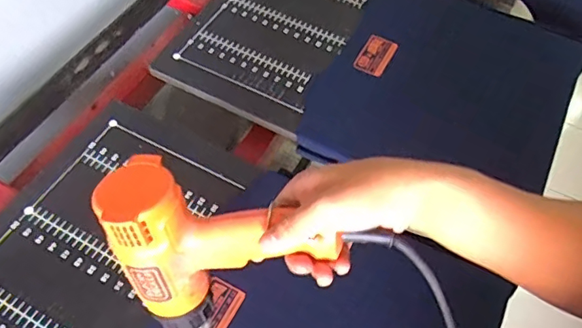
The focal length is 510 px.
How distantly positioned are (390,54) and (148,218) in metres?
0.59

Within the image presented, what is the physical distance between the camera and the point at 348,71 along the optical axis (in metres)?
0.82

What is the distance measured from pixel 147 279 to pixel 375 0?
0.69 meters

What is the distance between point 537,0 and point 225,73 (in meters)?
0.72

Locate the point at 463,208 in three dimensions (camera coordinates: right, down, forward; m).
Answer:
(0.131, 0.033, 0.384)

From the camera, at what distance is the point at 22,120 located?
724mm

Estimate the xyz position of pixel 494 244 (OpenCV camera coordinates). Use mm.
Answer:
(159, 62, 398)

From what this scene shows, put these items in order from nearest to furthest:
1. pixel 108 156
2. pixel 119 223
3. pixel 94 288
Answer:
1. pixel 119 223
2. pixel 94 288
3. pixel 108 156

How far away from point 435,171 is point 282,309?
11.40 inches

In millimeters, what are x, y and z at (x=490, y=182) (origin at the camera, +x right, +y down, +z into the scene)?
(154, 14, 390)

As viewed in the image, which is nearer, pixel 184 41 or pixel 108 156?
pixel 108 156

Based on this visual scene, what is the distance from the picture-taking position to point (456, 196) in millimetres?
378

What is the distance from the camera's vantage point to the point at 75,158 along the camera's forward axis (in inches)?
28.39

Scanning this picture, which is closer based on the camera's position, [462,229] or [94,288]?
[462,229]

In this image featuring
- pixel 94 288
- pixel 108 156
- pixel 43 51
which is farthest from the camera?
pixel 43 51

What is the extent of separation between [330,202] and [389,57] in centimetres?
53.6

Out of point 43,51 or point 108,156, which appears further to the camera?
point 43,51

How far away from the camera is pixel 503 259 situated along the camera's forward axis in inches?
15.89

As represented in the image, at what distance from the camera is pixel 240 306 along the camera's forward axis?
60.3 centimetres

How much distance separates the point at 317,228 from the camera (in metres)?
0.38

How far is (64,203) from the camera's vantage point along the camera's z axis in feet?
2.21

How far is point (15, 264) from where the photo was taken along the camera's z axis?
62.4cm

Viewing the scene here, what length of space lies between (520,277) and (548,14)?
0.84m
